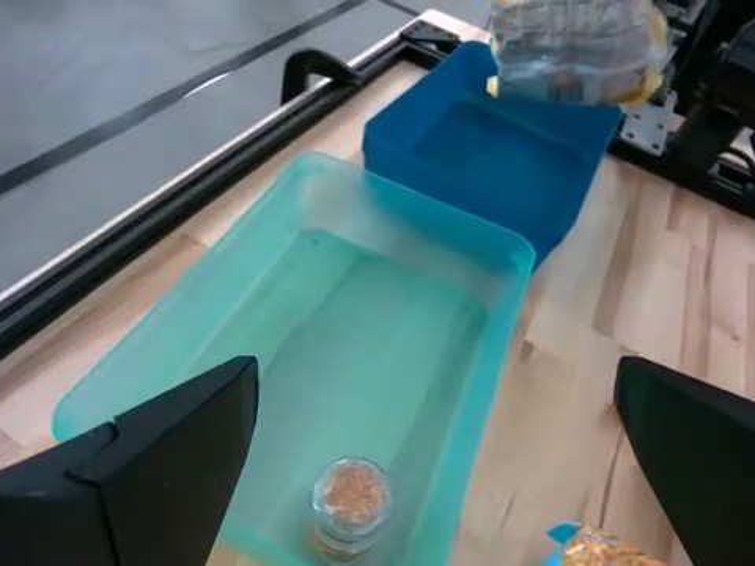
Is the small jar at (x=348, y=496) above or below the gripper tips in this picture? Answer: below
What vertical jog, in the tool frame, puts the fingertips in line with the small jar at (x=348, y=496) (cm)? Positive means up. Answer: -11.4
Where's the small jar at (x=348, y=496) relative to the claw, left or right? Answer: left
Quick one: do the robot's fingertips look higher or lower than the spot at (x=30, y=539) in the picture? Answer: higher
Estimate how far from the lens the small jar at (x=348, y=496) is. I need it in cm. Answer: 23.3
